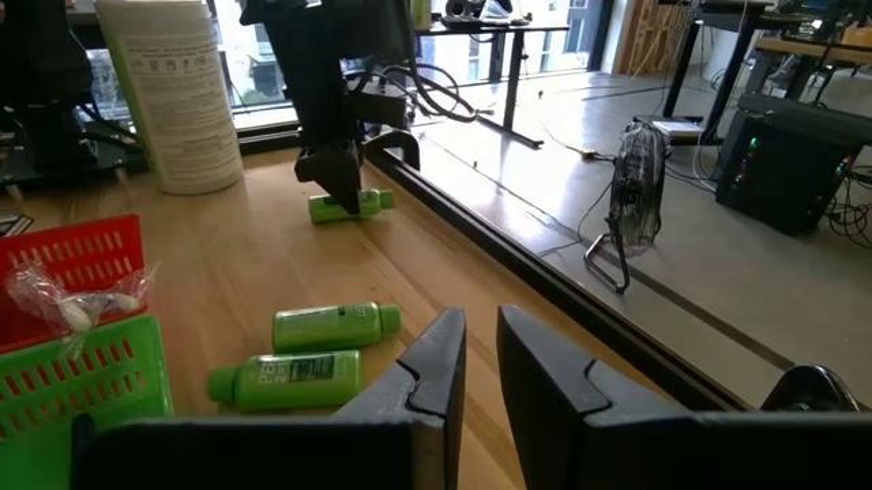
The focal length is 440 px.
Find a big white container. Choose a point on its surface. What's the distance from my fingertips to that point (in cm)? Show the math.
Where the fingertips would meet: pixel (488, 320), depth ≈ 10.9 cm
Big white container: pixel (172, 89), depth ≈ 48.0 cm
Forward = object depth - fingertip depth = 48.0 - 10.9 = 37.1 cm
Right of the fingertips ≈ -31.0 cm
Down from the fingertips ≈ -19.0 cm
Distance = √(forward² + right² + down²) = √(37.1² + (-31.0)² + (-19.0)²) = 51.9 cm
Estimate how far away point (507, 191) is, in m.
2.539
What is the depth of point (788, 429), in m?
0.035
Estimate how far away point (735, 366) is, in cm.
146.7
